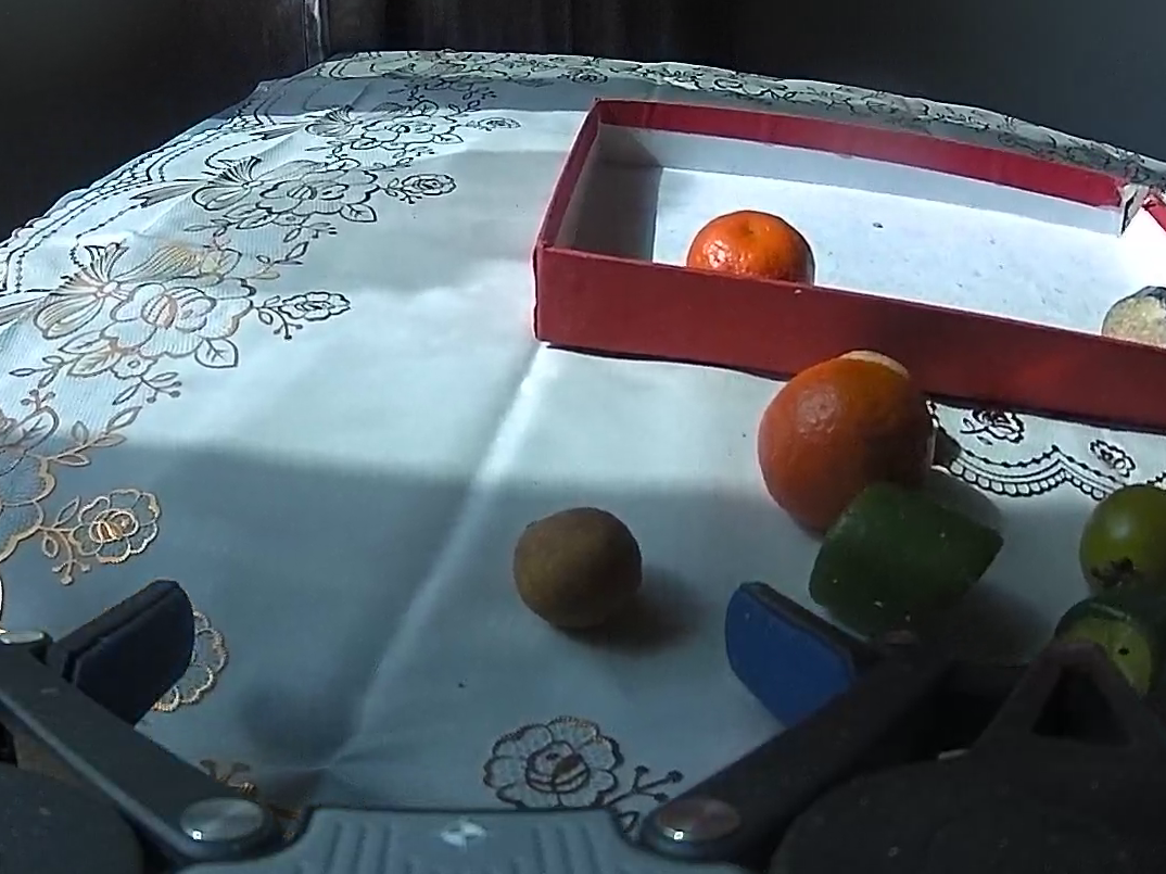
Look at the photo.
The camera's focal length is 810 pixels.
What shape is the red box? The red box is rectangular and shallow.
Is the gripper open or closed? Open
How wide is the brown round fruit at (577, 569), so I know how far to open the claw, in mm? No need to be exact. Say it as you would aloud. twenty-seven millimetres
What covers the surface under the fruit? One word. Tablecloth
